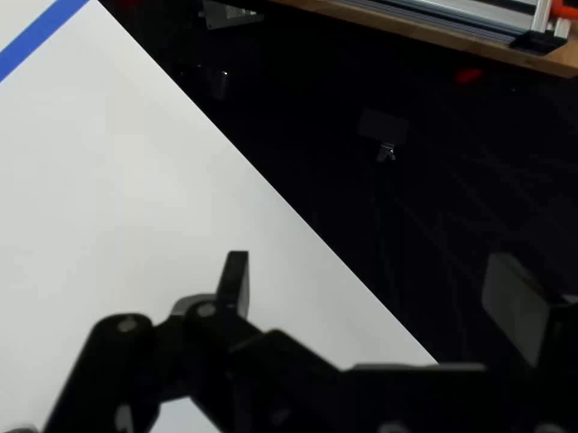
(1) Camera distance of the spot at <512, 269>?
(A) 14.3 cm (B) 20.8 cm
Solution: (A) 14.3 cm
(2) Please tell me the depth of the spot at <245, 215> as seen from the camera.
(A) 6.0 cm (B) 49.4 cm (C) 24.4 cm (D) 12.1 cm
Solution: (B) 49.4 cm
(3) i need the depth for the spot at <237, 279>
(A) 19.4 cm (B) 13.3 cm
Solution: (B) 13.3 cm
